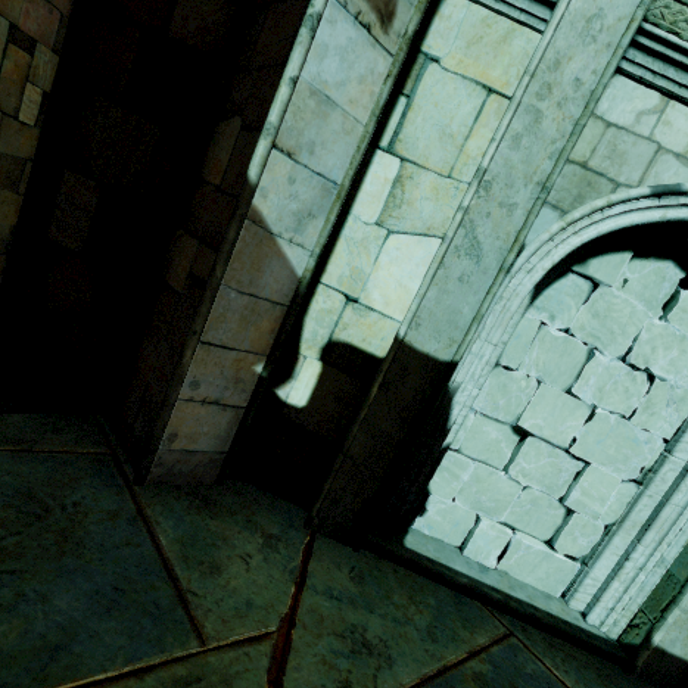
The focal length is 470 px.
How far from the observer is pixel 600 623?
186 inches

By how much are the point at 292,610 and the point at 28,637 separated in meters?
1.66

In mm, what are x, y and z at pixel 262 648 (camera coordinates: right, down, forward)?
(-519, 1956, 2840)

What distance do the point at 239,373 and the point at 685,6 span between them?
172 inches

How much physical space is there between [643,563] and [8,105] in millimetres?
6973

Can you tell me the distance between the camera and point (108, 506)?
3.47 meters

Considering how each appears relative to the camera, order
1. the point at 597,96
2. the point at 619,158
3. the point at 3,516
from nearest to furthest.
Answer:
1. the point at 3,516
2. the point at 597,96
3. the point at 619,158

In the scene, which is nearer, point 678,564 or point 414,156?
point 414,156

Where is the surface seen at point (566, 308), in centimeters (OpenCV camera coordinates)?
(214, -32, 467)

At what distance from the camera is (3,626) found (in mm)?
2269

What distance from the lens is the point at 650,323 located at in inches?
181

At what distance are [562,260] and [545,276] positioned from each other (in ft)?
0.63

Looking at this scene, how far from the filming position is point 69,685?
214 centimetres

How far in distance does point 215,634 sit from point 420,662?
1.58 m

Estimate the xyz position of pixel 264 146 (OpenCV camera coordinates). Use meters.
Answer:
(-0.57, -1.37, 3.43)

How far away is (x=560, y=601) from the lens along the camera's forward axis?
4951 mm

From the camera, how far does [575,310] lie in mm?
4657

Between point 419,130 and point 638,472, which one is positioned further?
point 638,472

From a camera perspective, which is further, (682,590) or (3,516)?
(682,590)

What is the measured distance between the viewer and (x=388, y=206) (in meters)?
4.25

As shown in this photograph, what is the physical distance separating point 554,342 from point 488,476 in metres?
1.53

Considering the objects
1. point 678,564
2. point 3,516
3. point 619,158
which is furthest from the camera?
point 678,564

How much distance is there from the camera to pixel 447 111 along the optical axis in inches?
162
